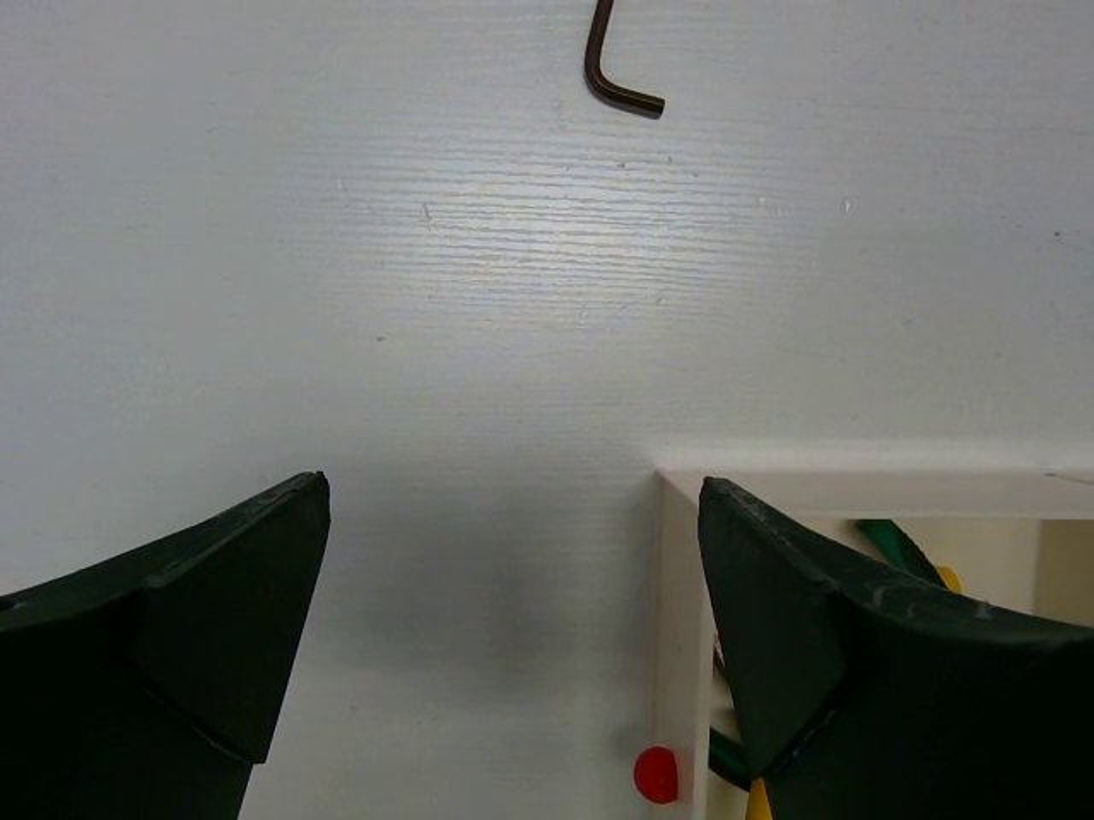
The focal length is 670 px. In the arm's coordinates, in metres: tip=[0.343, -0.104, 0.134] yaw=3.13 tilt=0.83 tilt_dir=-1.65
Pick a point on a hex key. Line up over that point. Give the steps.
Hex key: pixel (643, 103)
Going straight down, the gripper lands at: (501, 440)
Offset right in the picture ≈ 0.054 m
Offset up in the picture ≈ 0.131 m
Picture right, in the arm's axes = (cos(yaw), sin(yaw)) = (cos(3.13), sin(3.13)) = (-1.000, 0.012)
Picture up, in the arm's axes = (-sin(yaw), cos(yaw)) = (-0.012, -1.000)
Move = offset right × picture right + offset up × picture up = 0.054 × (-1.000, 0.012) + 0.131 × (-0.012, -1.000) = (-0.056, -0.130) m
Goal = tip + move = (0.343, -0.104) + (-0.056, -0.130) = (0.287, -0.234) m
Distance to move = √((-0.056)² + (-0.130)²) = 0.142 m
Lined up already (within 0.02 m)? 0.142 ≥ 0.02, so no
